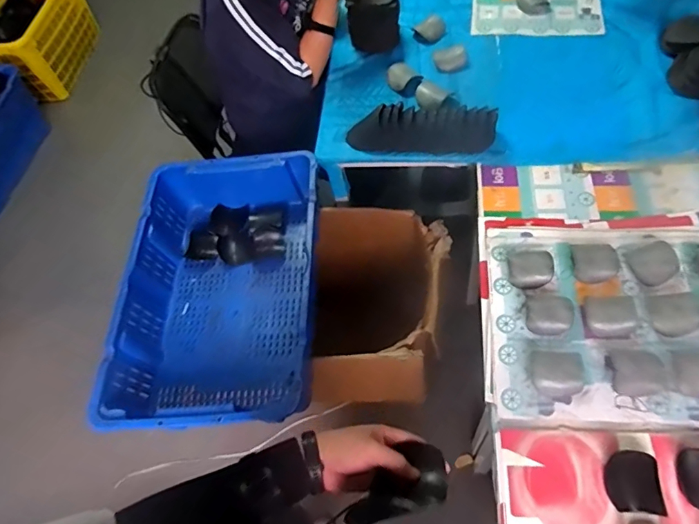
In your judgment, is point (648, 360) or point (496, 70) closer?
point (648, 360)

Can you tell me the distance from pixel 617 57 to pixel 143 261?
1394mm

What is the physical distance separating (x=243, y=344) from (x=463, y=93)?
35.09 inches

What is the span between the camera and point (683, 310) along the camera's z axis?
841mm

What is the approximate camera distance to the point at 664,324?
853mm

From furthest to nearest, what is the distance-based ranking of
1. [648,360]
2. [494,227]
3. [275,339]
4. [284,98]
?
[284,98]
[275,339]
[494,227]
[648,360]

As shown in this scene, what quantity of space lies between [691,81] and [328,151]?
967 millimetres

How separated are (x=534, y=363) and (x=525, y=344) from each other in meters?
0.054

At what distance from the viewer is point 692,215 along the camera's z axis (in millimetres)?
992

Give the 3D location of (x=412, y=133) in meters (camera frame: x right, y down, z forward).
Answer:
(0.157, -0.316, 1.149)

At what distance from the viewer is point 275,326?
1190 millimetres

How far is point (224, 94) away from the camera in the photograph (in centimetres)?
164.3

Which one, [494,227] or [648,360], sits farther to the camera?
[494,227]

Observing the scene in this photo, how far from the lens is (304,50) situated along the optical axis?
52.93 inches

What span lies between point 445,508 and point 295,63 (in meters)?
1.393

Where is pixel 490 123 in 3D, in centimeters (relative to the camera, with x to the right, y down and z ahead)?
(34.4, -33.6, 111.7)

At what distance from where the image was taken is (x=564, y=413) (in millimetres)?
815

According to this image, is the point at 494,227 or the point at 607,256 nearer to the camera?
the point at 607,256

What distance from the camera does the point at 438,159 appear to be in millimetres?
1180

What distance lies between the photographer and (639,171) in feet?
3.550

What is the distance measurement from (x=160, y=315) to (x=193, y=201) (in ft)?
1.076

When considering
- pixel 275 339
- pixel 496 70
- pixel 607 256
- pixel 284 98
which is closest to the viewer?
pixel 607 256

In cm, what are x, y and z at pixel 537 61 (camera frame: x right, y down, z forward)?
(54.3, -57.9, 131.2)
